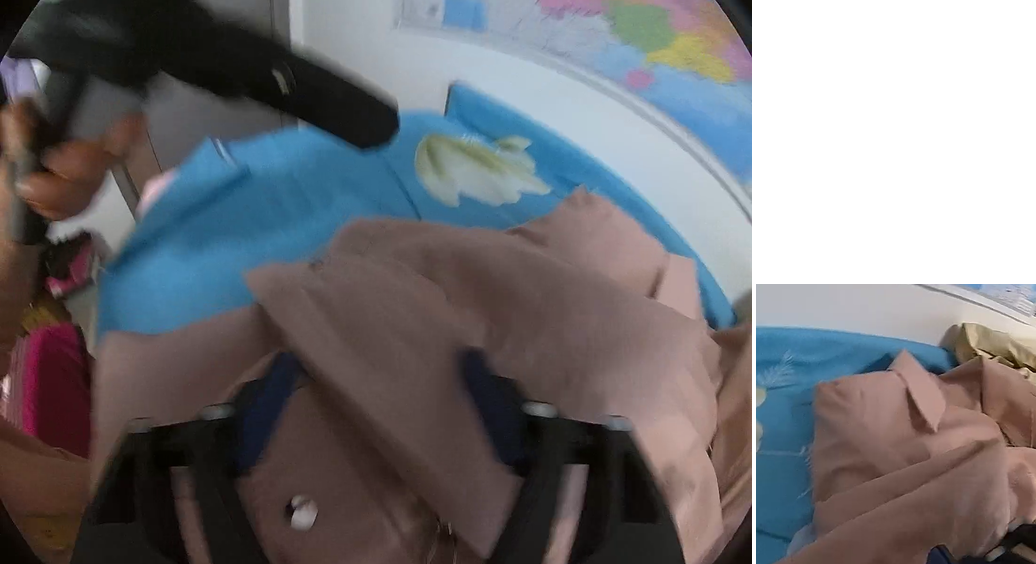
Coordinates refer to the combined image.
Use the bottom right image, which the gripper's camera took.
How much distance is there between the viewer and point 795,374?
0.380 meters

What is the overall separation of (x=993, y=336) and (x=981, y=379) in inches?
3.49

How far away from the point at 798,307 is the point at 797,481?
0.236m

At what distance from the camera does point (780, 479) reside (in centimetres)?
25.5

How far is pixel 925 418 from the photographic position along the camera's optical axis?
328 millimetres

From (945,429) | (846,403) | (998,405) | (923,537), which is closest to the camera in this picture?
(923,537)

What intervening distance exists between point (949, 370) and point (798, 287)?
10.58 inches

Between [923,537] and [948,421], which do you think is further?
[948,421]

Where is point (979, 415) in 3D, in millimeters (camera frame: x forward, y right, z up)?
(409, 117, 14)

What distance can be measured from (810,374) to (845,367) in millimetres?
54

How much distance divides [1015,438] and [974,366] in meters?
0.117

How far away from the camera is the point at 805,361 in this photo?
0.395 metres

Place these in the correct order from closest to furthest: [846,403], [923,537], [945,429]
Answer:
1. [923,537]
2. [846,403]
3. [945,429]

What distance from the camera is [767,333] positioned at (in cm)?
35.9

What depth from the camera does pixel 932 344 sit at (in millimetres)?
487

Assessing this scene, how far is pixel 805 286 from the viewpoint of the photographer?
347mm

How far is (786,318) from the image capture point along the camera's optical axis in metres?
0.367

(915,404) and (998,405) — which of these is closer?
(915,404)

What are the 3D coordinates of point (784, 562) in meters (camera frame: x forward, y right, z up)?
(0.175, -0.072, -0.093)

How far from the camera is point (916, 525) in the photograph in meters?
0.181

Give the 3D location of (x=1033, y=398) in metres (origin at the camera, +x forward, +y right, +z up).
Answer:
(0.401, 0.201, 0.041)

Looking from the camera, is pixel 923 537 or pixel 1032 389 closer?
pixel 923 537

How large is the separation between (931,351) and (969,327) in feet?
0.248
